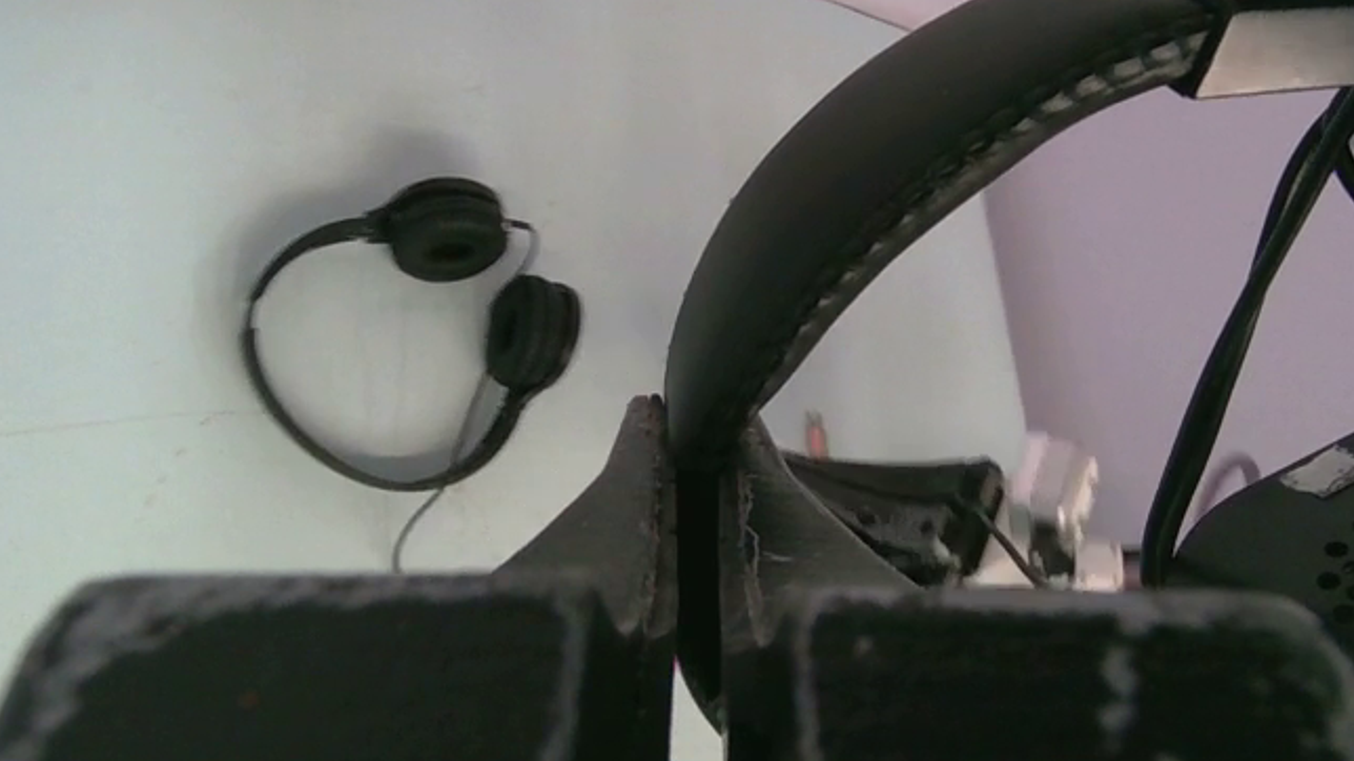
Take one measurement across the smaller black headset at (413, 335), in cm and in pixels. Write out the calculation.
True size ≈ 15.8 cm
Edge pixels: (309, 231), (510, 432)
Size in the image = √((510 - 309)² + (432 - 231)²) = 284 px
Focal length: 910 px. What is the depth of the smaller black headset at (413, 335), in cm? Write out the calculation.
Distance from the camera = focal length × true size / size in the image = 910 × 15.8 / 284 = 50.6 cm
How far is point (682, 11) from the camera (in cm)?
75.6
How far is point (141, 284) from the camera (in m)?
0.457
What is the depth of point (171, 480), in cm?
44.4
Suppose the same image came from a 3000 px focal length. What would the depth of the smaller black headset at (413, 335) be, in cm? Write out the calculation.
Distance from the camera = focal length × true size / size in the image = 3000 × 15.8 / 284 = 166.9 cm
